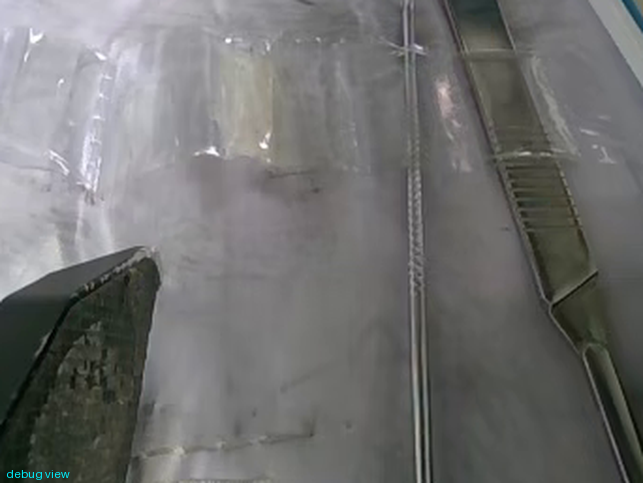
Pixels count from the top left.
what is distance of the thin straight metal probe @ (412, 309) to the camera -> 10.0 centimeters
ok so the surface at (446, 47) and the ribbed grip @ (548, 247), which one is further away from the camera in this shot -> The surface at (446, 47)
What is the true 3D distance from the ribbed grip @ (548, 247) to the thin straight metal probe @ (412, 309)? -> 2.2 centimeters
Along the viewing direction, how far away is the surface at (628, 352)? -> 9.4 centimeters
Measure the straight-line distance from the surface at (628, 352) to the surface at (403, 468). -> 3.3 centimeters
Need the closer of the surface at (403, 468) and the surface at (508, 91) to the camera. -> The surface at (403, 468)
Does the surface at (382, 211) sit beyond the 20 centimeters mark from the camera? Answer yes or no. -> No
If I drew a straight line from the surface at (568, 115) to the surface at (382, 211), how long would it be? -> 3.7 centimeters
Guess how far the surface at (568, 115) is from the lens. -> 11.9 centimeters
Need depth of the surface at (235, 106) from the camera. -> 12.2 centimeters
